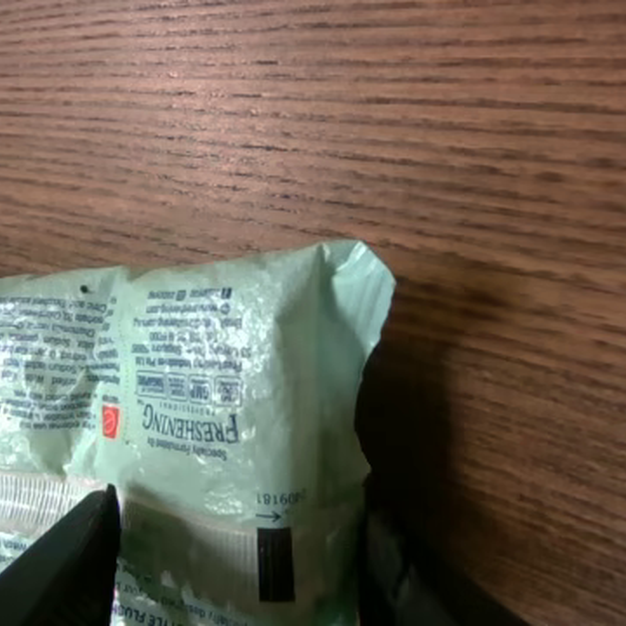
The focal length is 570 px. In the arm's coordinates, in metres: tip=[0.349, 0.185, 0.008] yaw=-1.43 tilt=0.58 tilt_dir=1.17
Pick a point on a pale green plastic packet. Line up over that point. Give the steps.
Pale green plastic packet: at (159, 381)
Where the gripper would land: (235, 518)
Error right in the picture ≈ -0.008 m
Error up in the picture ≈ 0.025 m
Picture right, in the arm's axes = (cos(yaw), sin(yaw)) = (cos(-1.43), sin(-1.43)) = (0.140, -0.990)
Picture up, in the arm's axes = (-sin(yaw), cos(yaw)) = (0.990, 0.140)
Move = error right * picture right + error up * picture up = -0.008 * (0.140, -0.990) + 0.025 * (0.990, 0.140) = (0.024, 0.011) m
New position = tip + move = (0.349, 0.185) + (0.024, 0.011) = (0.373, 0.196) m
Length of the move = sqrt(0.024^2 + 0.011^2) = 0.026 m
Lined up already (within 0.02 m)? 0.026 >= 0.02, so no
